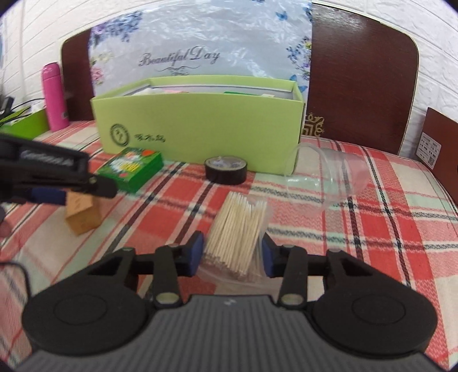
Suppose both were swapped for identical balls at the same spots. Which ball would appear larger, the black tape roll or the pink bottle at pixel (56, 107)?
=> The black tape roll.
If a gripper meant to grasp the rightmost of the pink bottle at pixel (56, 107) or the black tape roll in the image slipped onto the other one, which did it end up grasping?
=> The pink bottle.
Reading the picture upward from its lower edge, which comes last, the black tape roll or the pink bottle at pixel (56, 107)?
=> The pink bottle.
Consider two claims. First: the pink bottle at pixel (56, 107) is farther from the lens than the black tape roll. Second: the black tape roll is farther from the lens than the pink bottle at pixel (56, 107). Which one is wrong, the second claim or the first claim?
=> The second claim.
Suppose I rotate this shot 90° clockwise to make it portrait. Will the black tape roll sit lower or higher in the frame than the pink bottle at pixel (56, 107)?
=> Lower.
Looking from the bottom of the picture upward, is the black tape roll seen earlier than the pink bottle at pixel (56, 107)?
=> Yes.
